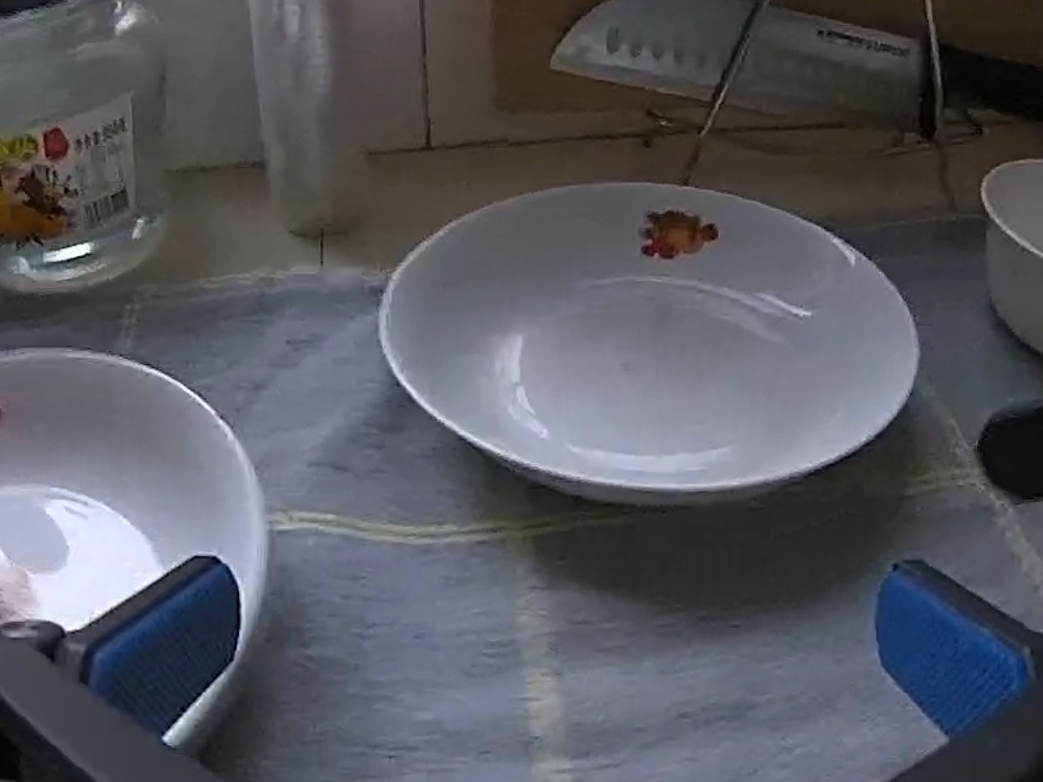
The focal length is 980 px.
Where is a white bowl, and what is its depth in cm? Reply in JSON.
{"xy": [619, 338], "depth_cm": 36.1}
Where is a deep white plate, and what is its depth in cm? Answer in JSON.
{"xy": [34, 481], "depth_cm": 27.7}
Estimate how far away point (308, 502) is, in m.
0.29
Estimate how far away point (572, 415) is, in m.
0.33
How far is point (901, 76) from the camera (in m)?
0.42
